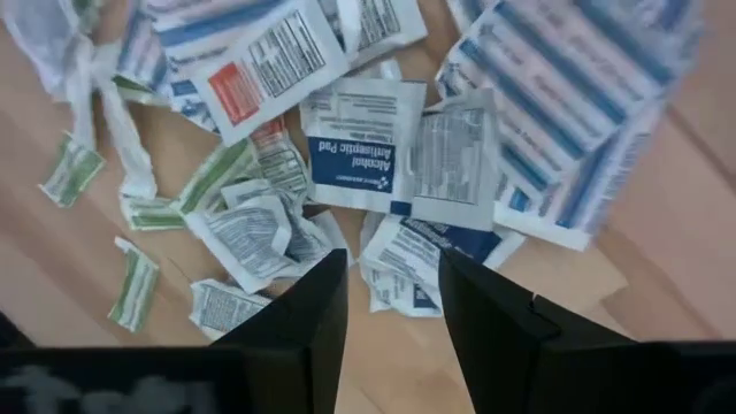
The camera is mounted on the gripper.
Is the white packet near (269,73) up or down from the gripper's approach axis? Up.
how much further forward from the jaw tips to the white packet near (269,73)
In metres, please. 0.060 metres.
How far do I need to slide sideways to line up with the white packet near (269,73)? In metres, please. Left: 0.049 metres.
